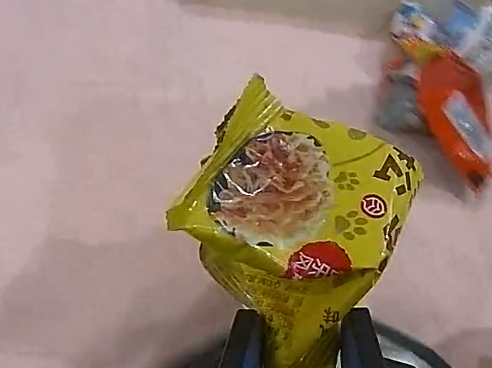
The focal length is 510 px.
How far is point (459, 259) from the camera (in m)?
0.186
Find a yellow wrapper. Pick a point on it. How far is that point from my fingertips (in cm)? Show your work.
Where the fingertips would meet: at (296, 328), depth ≈ 13.1 cm
Yellow wrapper: at (295, 221), depth ≈ 10.3 cm
Ahead = object depth − fingertip depth = 10.3 − 13.1 = -2.8 cm
Right of the fingertips ≈ 0.0 cm
Down from the fingertips ≈ -3.0 cm
Distance = √(ahead² + right² + down²) = √((-2.8)² + 0.0² + (-3.0)²) = 4.1 cm
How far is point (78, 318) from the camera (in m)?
0.130
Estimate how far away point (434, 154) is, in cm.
22.5
